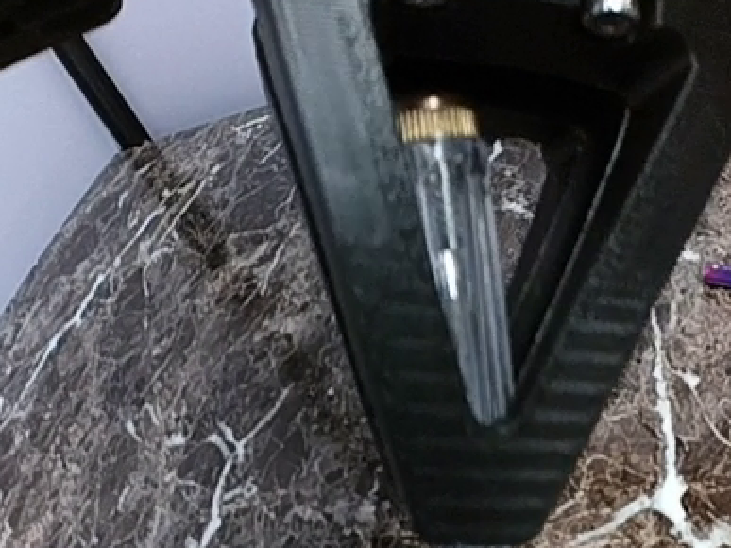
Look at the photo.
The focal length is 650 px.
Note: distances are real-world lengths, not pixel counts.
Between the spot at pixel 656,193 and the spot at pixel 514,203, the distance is 32.6 cm.
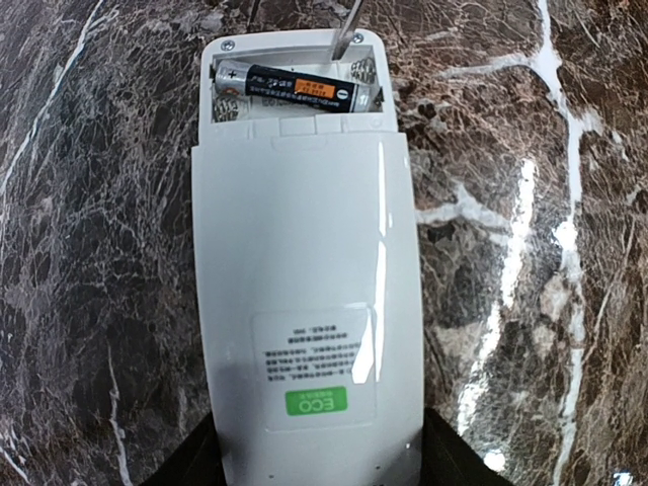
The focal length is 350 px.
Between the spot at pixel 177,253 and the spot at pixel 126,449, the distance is 8.6 cm.
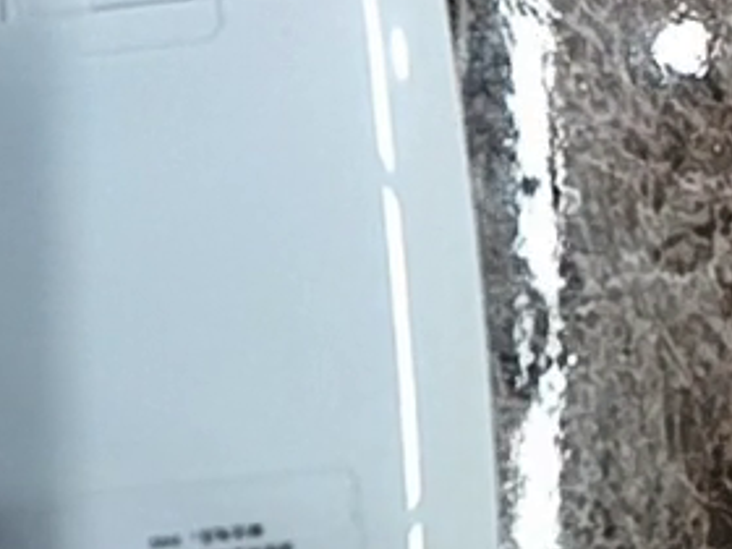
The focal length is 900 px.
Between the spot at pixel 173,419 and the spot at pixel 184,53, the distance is 3.0 cm.
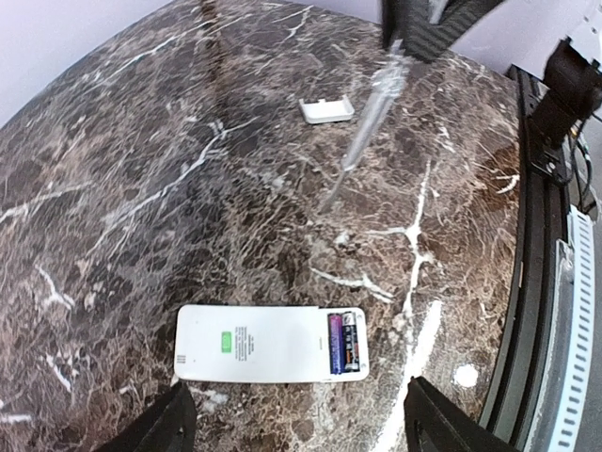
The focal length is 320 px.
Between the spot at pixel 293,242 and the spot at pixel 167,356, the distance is 13.7 cm.
